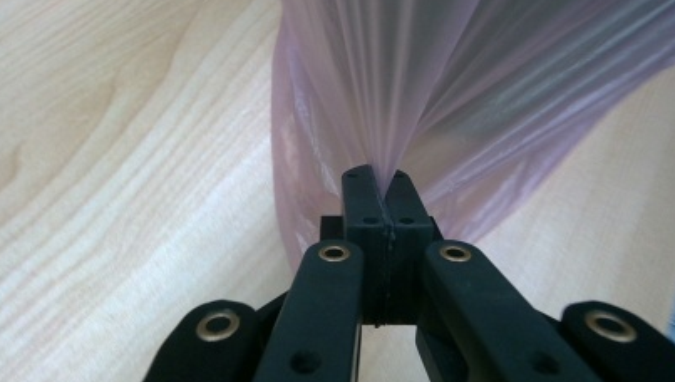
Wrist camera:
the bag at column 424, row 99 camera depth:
14.3 centimetres
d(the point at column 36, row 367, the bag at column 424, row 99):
16.8 centimetres
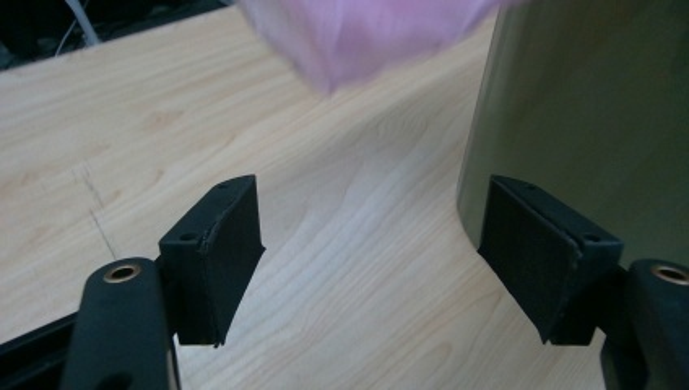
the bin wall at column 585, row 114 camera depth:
14.1 centimetres
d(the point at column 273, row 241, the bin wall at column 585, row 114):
18.0 centimetres
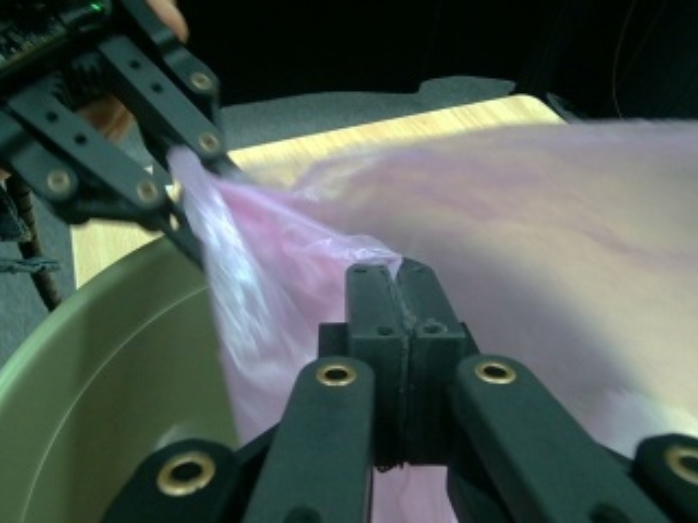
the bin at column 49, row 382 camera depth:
15.8 centimetres
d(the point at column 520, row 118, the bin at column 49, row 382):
60.9 centimetres
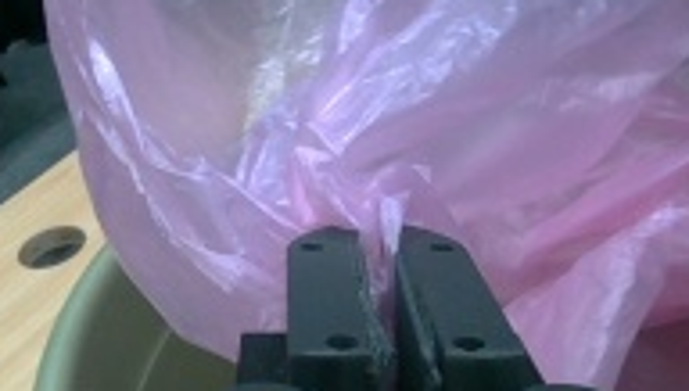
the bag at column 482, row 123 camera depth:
15.0 centimetres
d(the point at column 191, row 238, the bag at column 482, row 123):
5.9 centimetres
